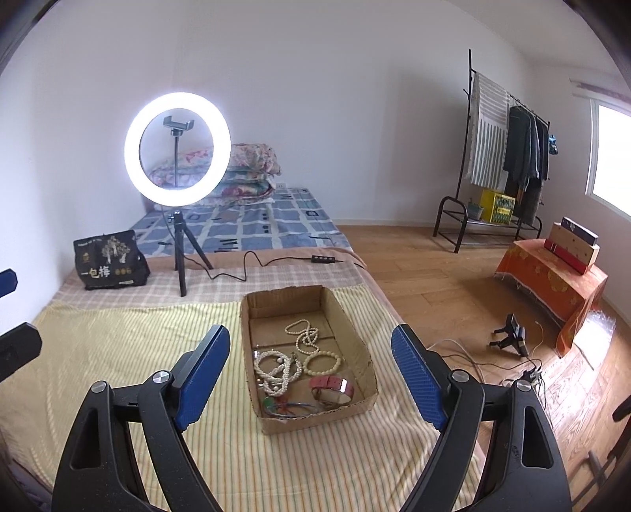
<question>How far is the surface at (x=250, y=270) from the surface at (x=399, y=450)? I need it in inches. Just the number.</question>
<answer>21</answer>
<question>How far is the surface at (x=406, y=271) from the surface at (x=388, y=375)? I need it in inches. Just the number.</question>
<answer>42</answer>
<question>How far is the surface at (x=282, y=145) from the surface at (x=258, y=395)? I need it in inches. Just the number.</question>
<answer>64</answer>
